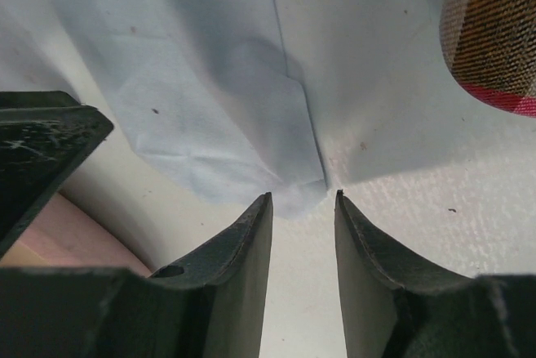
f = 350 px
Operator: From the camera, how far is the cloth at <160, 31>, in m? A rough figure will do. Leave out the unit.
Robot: 0.15
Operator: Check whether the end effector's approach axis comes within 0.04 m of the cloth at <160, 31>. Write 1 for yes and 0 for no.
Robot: 0
